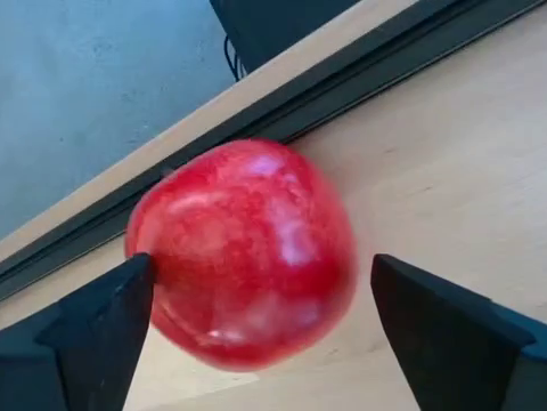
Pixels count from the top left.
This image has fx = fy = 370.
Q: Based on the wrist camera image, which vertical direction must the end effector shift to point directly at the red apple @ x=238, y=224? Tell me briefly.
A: Up, in its own frame.
